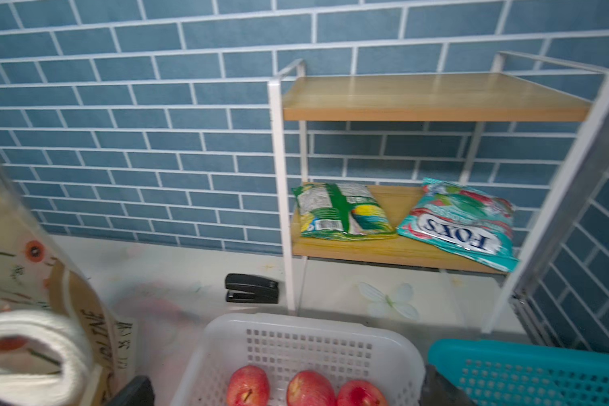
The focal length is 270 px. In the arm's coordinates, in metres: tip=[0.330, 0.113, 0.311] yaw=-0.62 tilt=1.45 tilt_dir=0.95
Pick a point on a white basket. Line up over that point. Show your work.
White basket: pixel (287, 344)
Where the gripper would land: below the picture
Gap right in the picture: about 0.001 m
Gap up in the picture: about 0.175 m
Picture right, in the arm's axes = (cos(yaw), sin(yaw)) = (cos(-0.62), sin(-0.62)) = (0.814, -0.581)
Picture up, in the arm's axes = (-sin(yaw), cos(yaw)) = (0.581, 0.814)
Move = gap right * picture right + gap up * picture up = 0.001 * (0.814, -0.581) + 0.175 * (0.581, 0.814) = (0.102, 0.142) m
Goal = tip + move = (0.330, 0.113) + (0.102, 0.142) = (0.432, 0.255) m
Distance to move = sqrt(0.102^2 + 0.142^2) = 0.175 m
Already lined up (within 0.02 m)? 0.175 >= 0.02, so no
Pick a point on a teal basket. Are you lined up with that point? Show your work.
Teal basket: pixel (590, 390)
Where the gripper would land: below the picture
Gap right in the picture: about 0.349 m
Gap up in the picture: about 0.109 m
Picture right, in the arm's axes = (cos(yaw), sin(yaw)) = (cos(-0.62), sin(-0.62)) = (0.814, -0.581)
Picture up, in the arm's axes = (-sin(yaw), cos(yaw)) = (0.581, 0.814)
Move = gap right * picture right + gap up * picture up = 0.349 * (0.814, -0.581) + 0.109 * (0.581, 0.814) = (0.347, -0.114) m
Goal = tip + move = (0.330, 0.113) + (0.347, -0.114) = (0.677, -0.001) m
Distance to move = sqrt(0.347^2 + (-0.114)^2) = 0.365 m
Lined up (within 0.02 m)? 0.365 >= 0.02, so no
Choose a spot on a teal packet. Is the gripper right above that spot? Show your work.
Teal packet: pixel (458, 218)
Where the gripper would land: below the picture
Gap right in the picture: about 0.242 m
Gap up in the picture: about 0.264 m
Picture right, in the arm's axes = (cos(yaw), sin(yaw)) = (cos(-0.62), sin(-0.62)) = (0.814, -0.581)
Picture up, in the arm's axes = (-sin(yaw), cos(yaw)) = (0.581, 0.814)
Move = gap right * picture right + gap up * picture up = 0.242 * (0.814, -0.581) + 0.264 * (0.581, 0.814) = (0.350, 0.074) m
Goal = tip + move = (0.330, 0.113) + (0.350, 0.074) = (0.680, 0.187) m
Distance to move = sqrt(0.350^2 + 0.074^2) = 0.358 m
Lined up (within 0.02 m)? 0.358 >= 0.02, so no
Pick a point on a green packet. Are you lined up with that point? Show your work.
Green packet: pixel (340, 212)
Where the gripper would land: below the picture
Gap right in the picture: about 0.086 m
Gap up in the picture: about 0.289 m
Picture right, in the arm's axes = (cos(yaw), sin(yaw)) = (cos(-0.62), sin(-0.62)) = (0.814, -0.581)
Picture up, in the arm's axes = (-sin(yaw), cos(yaw)) = (0.581, 0.814)
Move = gap right * picture right + gap up * picture up = 0.086 * (0.814, -0.581) + 0.289 * (0.581, 0.814) = (0.238, 0.185) m
Goal = tip + move = (0.330, 0.113) + (0.238, 0.185) = (0.568, 0.298) m
Distance to move = sqrt(0.238^2 + 0.185^2) = 0.301 m
Lined up (within 0.02 m)? 0.301 >= 0.02, so no
